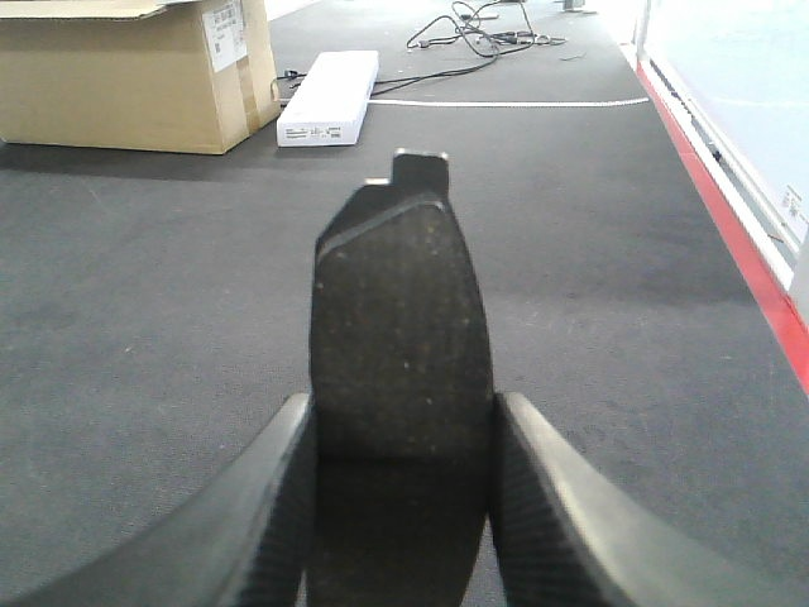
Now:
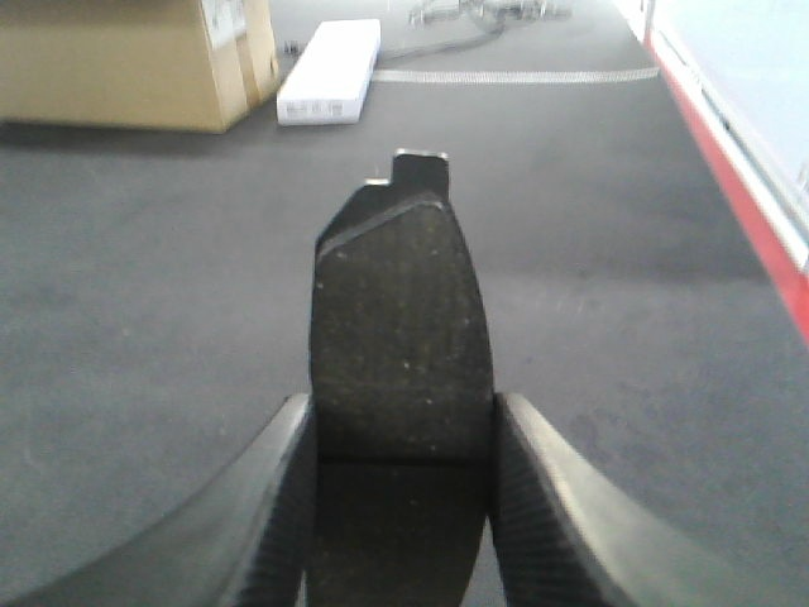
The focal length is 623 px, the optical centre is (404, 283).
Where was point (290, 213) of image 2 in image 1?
[288, 233]
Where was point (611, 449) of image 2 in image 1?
[599, 464]
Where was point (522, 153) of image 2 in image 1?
[516, 177]
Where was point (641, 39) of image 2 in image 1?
[634, 68]
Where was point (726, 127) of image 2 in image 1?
[715, 154]
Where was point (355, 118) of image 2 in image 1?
[353, 141]
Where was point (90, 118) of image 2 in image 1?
[93, 140]
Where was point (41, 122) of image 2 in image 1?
[44, 143]
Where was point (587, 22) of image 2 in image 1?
[579, 50]
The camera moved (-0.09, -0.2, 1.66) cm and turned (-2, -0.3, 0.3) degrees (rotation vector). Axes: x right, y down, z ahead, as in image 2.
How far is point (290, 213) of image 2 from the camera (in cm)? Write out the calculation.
In image 1: (288, 233)
Lens distortion: small
Without the rotation = (288, 233) rotated by (2, 0.3, -0.3) degrees = (291, 212)
Disparity in x = 291 - 290 = 1 px, too small to triangulate
Depth: about 79.5 cm
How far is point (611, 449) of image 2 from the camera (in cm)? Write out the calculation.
In image 1: (599, 464)
Lens distortion: small
Without the rotation = (599, 464) rotated by (2, 0.3, -0.3) degrees = (602, 440)
Disparity in x = 602 - 611 = -9 px, too small to triangulate
Depth: about 45.2 cm
